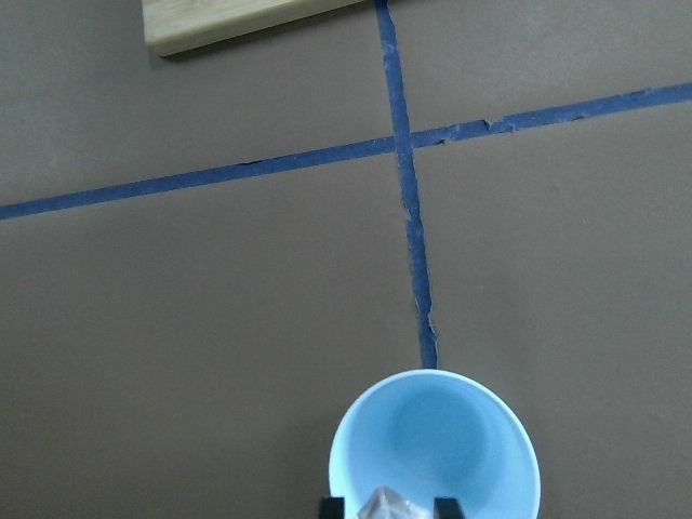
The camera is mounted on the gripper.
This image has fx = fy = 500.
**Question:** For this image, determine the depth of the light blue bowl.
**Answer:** about 25.8 centimetres

